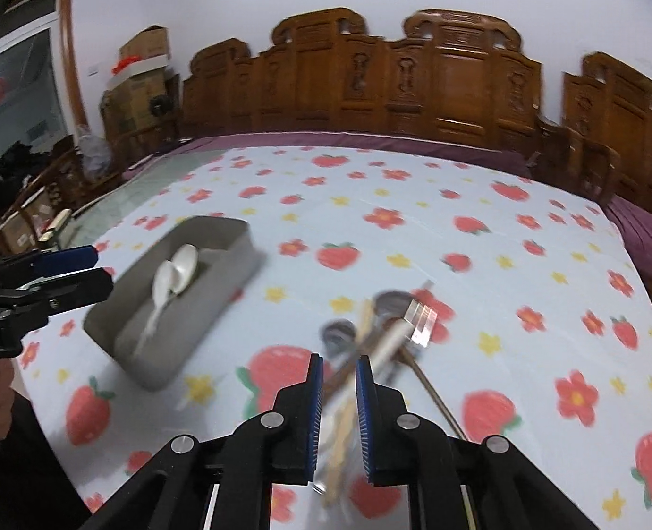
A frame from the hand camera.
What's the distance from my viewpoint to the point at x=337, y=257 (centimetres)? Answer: 34.7
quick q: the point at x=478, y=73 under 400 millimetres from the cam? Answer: Nope
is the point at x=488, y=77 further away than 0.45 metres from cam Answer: Yep
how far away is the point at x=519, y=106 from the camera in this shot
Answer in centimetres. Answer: 87.9
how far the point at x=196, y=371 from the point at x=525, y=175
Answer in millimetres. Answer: 1081
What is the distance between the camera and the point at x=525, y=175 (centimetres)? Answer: 81.0
